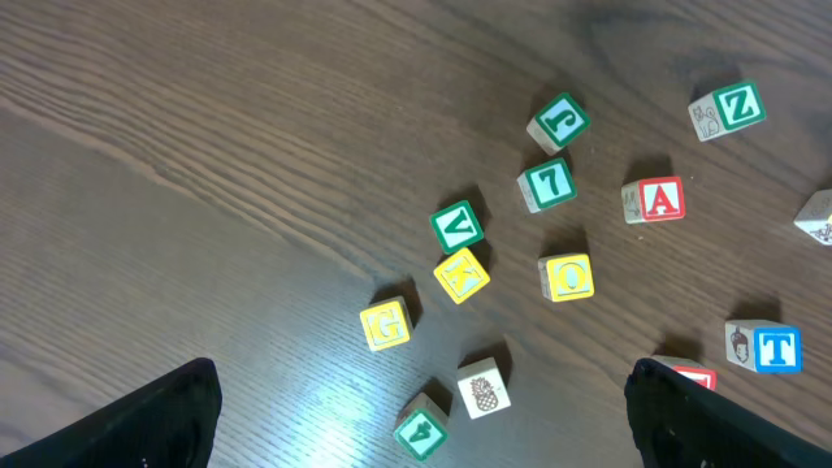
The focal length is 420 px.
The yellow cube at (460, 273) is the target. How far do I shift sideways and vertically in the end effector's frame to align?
Right: 1.2 inches and down: 3.3 inches.
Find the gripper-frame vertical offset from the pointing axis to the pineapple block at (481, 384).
Down: 6.0 inches.
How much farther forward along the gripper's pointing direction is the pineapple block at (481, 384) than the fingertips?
5.9 inches.
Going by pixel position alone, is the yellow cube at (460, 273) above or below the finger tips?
Above.
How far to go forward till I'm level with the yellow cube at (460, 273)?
7.3 inches.
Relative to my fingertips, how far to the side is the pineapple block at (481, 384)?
Right: 1.8 inches.
